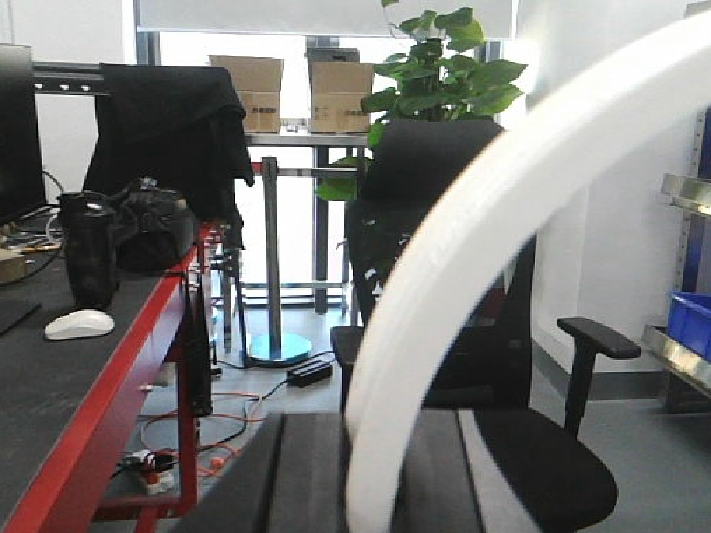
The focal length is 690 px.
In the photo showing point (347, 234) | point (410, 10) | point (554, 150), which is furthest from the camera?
point (410, 10)

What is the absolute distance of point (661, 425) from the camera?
2.294m

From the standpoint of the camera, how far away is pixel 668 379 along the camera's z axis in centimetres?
237.6

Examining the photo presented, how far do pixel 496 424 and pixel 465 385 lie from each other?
0.417 feet

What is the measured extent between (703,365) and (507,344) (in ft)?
2.441

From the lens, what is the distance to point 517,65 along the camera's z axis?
8.243ft

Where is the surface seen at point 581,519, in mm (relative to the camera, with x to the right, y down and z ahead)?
(422, 473, 1304)

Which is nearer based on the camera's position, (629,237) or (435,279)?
(435,279)

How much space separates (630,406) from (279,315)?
51.01 inches

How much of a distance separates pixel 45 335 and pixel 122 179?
2.606ft

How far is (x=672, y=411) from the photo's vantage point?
2.377m

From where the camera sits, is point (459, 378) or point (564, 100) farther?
point (459, 378)

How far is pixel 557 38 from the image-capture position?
246.6 centimetres

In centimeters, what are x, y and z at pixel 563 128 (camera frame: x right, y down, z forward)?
(2.3, -1.5, 7.6)

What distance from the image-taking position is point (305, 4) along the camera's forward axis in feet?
9.007

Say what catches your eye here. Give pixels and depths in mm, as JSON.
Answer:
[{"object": "white tube", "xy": [512, 165], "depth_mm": 78}]

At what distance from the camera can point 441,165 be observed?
159.0cm

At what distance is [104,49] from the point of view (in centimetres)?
259.4
